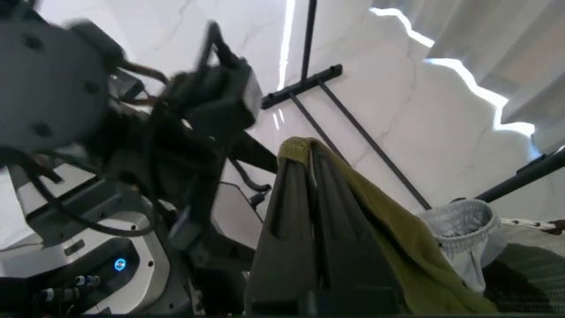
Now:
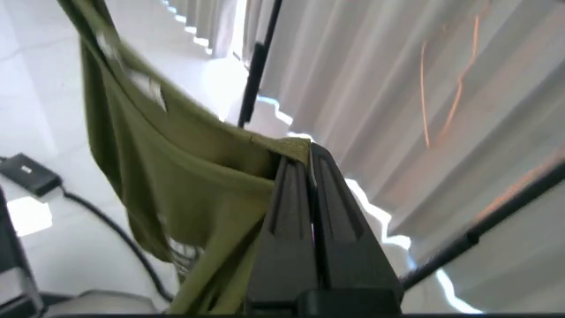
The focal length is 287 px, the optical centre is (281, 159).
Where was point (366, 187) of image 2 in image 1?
[475, 67]
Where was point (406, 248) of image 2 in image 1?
[528, 135]
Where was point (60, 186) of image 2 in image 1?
[142, 94]
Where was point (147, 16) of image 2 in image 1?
out of view
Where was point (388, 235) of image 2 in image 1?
[503, 122]
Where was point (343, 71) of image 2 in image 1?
out of view
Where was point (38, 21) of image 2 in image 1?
out of view
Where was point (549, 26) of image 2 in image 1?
out of view
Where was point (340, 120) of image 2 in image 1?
out of view
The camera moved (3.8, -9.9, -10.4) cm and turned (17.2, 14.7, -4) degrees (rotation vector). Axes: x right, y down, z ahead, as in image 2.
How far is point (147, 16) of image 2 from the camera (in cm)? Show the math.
Same point in image 1: out of view, so can't triangulate
Estimated depth ≈ 236.6 cm
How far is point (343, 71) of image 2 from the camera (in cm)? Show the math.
Same point in image 1: out of view, so can't triangulate
Estimated depth ≈ 143.5 cm
